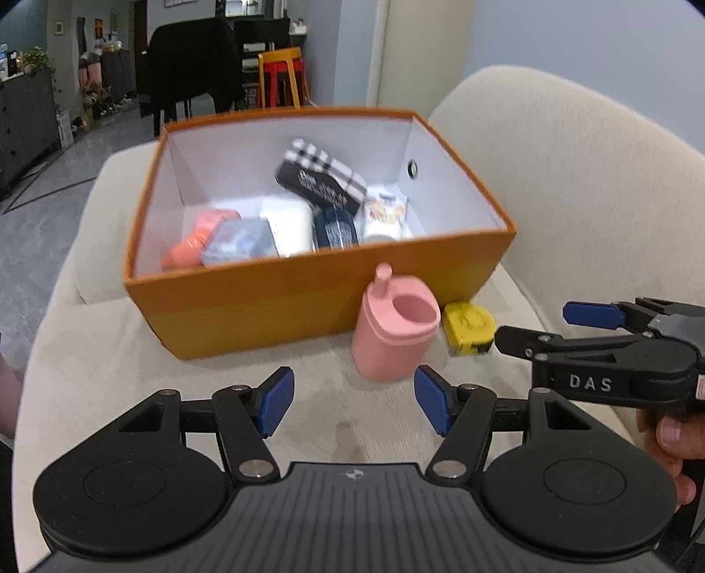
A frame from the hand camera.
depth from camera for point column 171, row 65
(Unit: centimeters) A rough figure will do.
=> About 134 centimeters.
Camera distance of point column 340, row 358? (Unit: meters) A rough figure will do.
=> About 0.27 meters.
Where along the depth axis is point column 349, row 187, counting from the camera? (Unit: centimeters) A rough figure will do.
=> Roughly 36 centimeters.
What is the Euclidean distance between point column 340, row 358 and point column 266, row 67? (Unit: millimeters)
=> Around 2164 millimeters.
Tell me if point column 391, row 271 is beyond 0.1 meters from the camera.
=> Yes.
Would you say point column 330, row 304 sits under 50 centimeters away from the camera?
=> Yes.
